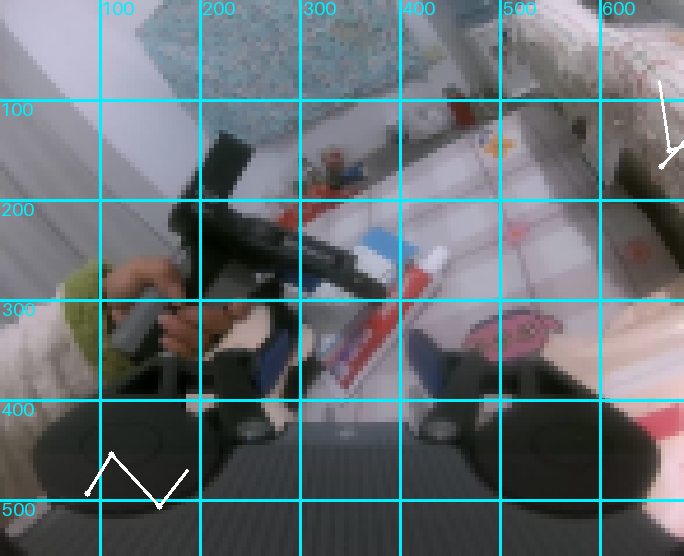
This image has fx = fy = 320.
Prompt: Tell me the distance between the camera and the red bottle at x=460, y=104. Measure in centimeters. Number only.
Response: 118

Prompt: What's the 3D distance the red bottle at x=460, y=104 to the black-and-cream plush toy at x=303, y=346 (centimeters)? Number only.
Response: 130

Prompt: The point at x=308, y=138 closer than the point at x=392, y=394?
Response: Nope.

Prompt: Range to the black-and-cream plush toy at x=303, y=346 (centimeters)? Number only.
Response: 26

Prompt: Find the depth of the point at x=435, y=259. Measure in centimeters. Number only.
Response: 27

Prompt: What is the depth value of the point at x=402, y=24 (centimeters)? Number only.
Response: 117

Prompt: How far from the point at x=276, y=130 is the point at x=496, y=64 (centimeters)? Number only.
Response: 118

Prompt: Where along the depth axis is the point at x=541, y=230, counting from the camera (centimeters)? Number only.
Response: 22

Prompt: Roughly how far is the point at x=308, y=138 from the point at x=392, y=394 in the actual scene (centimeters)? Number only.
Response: 167

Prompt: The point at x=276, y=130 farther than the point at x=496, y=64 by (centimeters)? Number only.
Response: 57

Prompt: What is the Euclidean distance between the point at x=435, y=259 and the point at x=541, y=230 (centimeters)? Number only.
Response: 10

